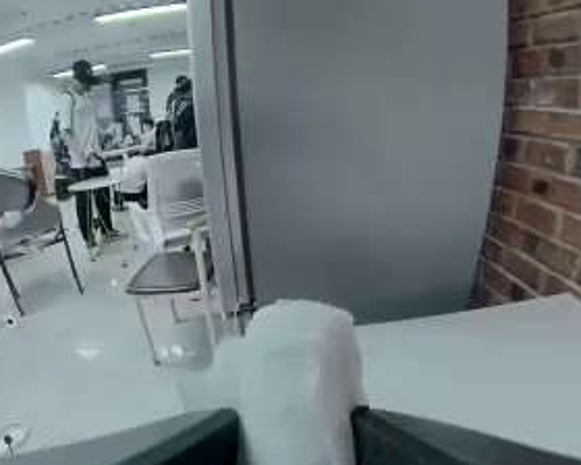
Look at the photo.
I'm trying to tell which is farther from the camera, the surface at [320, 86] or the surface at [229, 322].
surface at [229, 322]
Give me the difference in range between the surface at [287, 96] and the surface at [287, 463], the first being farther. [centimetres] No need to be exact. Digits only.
37
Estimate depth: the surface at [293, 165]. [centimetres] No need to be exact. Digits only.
49
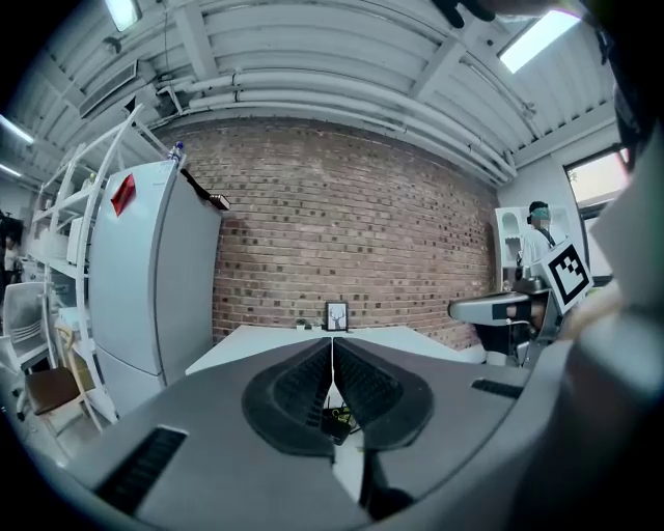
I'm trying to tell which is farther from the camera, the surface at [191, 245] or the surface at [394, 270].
surface at [394, 270]
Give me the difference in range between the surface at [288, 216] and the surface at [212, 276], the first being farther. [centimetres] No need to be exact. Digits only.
21
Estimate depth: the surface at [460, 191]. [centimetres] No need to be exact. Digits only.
146
